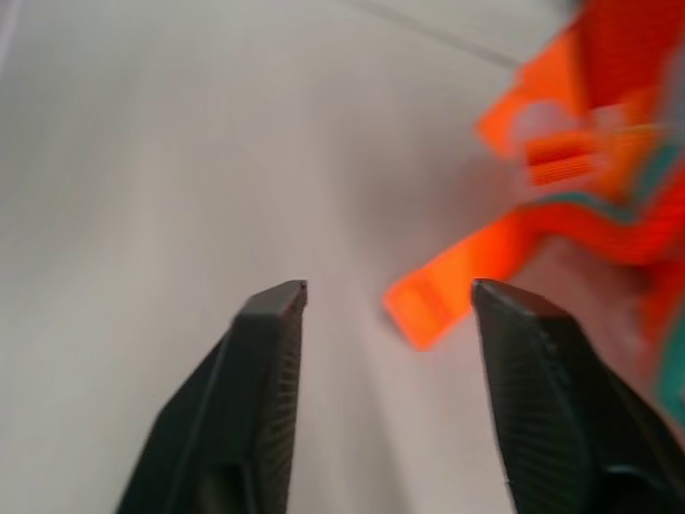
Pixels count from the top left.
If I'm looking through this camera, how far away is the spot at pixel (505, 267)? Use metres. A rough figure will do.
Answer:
Around 0.18 metres
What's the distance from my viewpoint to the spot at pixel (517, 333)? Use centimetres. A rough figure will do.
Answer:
Around 8 centimetres
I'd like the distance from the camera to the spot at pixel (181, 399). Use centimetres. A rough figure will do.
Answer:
Around 7 centimetres
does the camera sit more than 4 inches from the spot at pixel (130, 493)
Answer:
No
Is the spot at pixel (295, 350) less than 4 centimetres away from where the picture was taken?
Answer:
No
